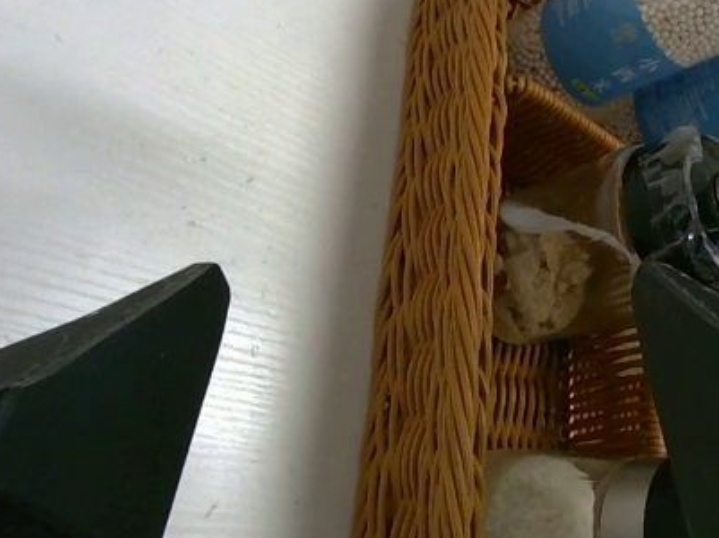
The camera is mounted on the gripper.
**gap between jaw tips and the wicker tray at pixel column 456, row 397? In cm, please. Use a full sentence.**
Measured from the fingertips, the wicker tray is 7 centimetres away.

